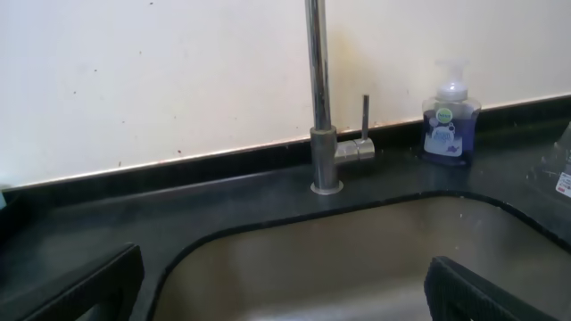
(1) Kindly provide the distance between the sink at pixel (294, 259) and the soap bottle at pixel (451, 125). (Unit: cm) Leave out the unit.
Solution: 32.0
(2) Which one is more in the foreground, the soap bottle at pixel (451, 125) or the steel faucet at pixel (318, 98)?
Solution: steel faucet
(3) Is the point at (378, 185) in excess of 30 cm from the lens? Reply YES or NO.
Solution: YES
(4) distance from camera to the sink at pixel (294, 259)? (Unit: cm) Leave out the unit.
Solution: 41.9
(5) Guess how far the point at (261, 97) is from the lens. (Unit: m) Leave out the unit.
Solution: 0.489
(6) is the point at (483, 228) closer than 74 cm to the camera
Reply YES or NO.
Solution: YES
